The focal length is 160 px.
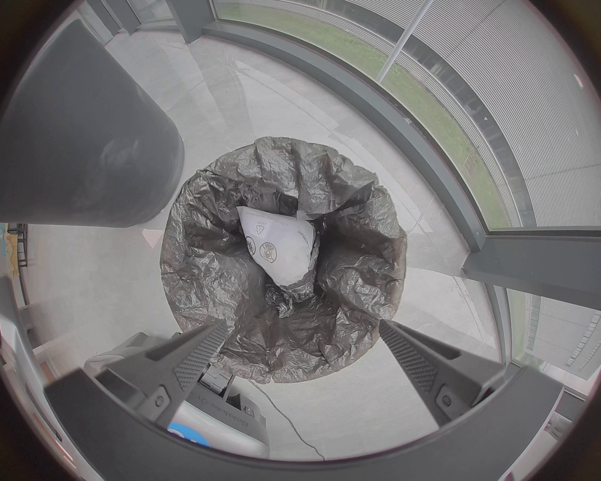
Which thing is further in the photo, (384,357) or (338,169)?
(384,357)

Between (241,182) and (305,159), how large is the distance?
0.06m

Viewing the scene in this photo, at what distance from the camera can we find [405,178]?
0.37m

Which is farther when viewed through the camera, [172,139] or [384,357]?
[384,357]

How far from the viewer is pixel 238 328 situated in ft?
0.51

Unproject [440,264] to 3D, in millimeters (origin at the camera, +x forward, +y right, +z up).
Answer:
(391, 424, -68)

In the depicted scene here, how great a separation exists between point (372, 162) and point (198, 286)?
0.43m

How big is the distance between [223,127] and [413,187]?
52.8 centimetres

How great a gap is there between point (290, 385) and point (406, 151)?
28.95 inches

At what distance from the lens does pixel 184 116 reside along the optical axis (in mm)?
331

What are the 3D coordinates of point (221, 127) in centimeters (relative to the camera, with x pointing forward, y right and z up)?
(34.1, -20.1, 29.2)

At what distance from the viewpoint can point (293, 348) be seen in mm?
160

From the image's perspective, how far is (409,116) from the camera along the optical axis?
32.1cm

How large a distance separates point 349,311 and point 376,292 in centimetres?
3.6

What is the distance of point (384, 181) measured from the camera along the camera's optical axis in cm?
36.6

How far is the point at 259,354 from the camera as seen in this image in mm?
153

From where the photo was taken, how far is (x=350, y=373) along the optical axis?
0.39 m

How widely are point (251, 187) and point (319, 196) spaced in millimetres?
60

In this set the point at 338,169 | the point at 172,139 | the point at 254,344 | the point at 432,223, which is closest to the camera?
the point at 338,169

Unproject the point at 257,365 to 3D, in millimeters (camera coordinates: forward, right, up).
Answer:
(135, -42, -123)

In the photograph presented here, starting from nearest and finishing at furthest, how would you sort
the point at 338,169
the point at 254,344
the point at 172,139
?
1. the point at 338,169
2. the point at 254,344
3. the point at 172,139

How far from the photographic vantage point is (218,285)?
0.479 feet

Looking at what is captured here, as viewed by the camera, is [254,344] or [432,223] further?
[432,223]
